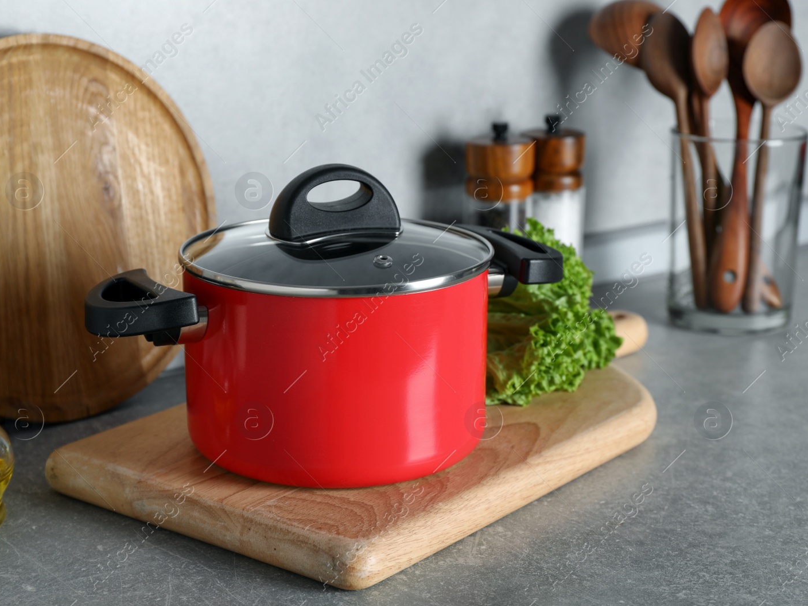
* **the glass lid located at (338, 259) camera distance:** 80.9 centimetres.
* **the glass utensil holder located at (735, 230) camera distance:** 117.1 centimetres.
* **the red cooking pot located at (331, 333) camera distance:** 79.2 centimetres.
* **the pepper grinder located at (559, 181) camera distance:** 117.0 centimetres.
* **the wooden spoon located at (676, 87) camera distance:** 117.8 centimetres.
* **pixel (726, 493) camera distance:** 88.9 centimetres.
